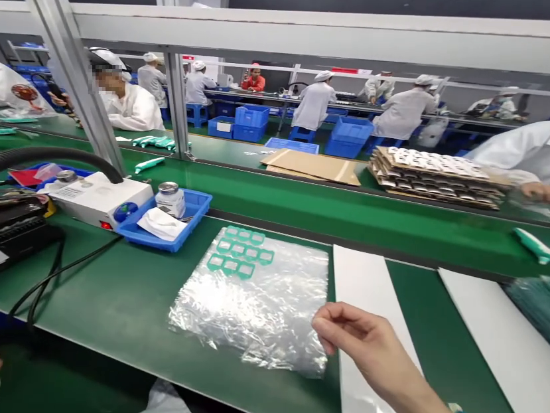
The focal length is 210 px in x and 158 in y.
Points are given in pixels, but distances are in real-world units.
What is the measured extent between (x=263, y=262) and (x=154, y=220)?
10.56 inches

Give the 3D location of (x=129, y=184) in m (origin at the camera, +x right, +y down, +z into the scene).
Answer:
(-0.337, -0.067, 0.429)

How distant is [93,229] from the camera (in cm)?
43.4

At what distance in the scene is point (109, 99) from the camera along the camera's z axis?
0.989 metres

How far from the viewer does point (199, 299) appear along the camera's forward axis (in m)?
0.344

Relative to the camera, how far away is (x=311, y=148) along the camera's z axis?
1.739m

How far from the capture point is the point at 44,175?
451 mm

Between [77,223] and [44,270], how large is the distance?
155mm

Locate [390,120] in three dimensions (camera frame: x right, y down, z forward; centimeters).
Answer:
(148.5, -151.1, 288.7)

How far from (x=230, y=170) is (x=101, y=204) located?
520mm

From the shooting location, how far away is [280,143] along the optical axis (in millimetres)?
1750

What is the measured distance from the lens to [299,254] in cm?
46.3

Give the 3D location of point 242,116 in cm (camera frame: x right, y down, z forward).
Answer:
(-43.8, -166.6, 270.3)

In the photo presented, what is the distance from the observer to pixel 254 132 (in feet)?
9.856

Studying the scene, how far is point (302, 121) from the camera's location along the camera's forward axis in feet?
10.008

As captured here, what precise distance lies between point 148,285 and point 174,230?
5.92 inches
